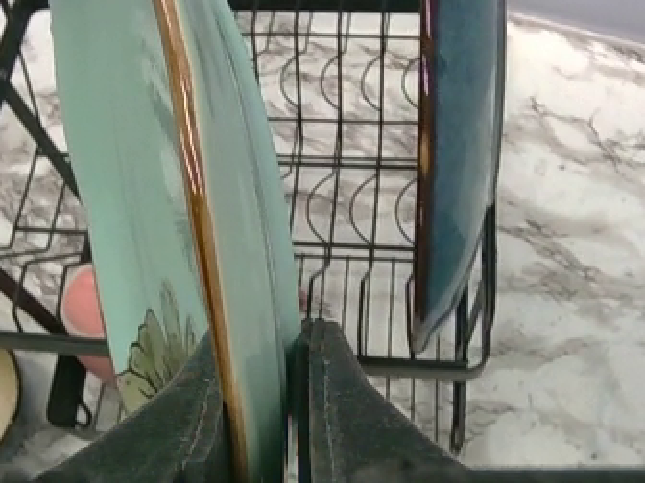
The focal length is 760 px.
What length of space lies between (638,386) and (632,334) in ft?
0.130

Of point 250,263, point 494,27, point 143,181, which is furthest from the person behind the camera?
point 494,27

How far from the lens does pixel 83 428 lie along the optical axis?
1.820ft

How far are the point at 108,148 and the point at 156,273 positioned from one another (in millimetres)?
39

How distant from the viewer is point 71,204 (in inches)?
25.61

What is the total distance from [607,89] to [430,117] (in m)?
0.513

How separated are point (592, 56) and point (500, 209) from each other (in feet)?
0.591

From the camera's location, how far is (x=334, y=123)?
666 mm

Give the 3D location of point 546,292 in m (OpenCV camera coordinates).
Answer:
(0.174, 0.040, 0.587)

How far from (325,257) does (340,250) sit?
0.018m

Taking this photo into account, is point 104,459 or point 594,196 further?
point 594,196

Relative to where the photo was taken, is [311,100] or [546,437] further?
[311,100]

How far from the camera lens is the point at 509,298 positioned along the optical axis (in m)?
0.587

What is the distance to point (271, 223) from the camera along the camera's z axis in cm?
12.5

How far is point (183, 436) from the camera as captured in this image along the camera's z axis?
3.47 inches

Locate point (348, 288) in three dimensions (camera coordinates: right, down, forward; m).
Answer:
(0.020, 0.037, 0.601)

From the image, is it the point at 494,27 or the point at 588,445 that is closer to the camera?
the point at 494,27

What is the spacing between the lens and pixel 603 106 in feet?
2.145

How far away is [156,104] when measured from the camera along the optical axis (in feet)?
0.621

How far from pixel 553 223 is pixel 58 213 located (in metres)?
0.417

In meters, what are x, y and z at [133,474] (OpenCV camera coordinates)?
(-0.019, 0.024, 0.076)

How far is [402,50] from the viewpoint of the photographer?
2.263ft

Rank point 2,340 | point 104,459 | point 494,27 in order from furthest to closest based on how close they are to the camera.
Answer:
point 2,340 → point 494,27 → point 104,459
